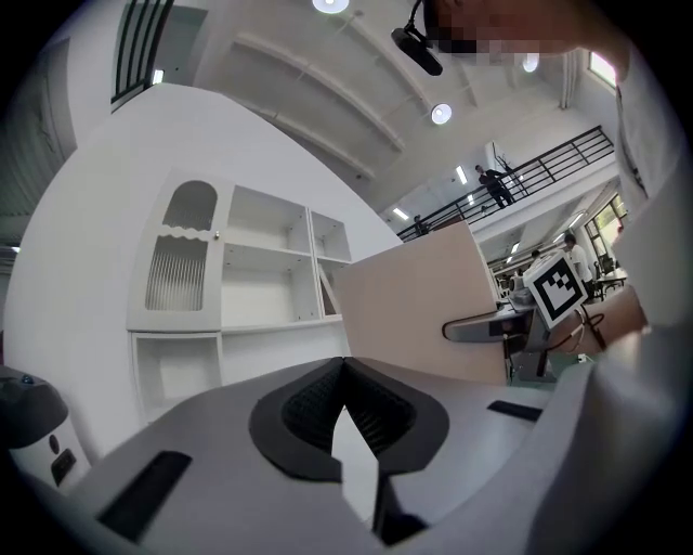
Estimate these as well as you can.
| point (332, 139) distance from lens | 3.6 metres. |
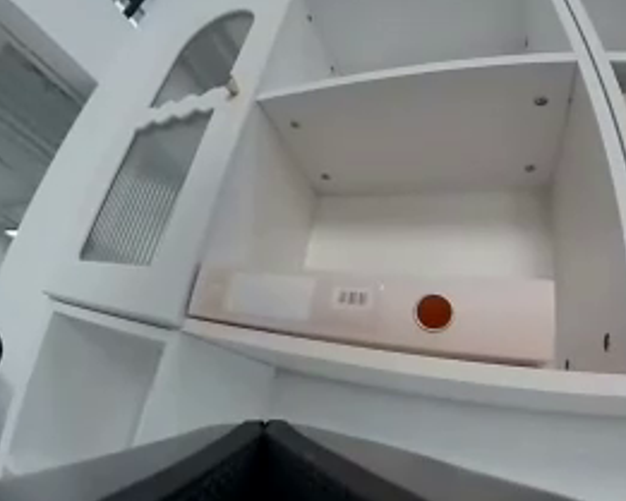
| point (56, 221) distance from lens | 1.0 metres. |
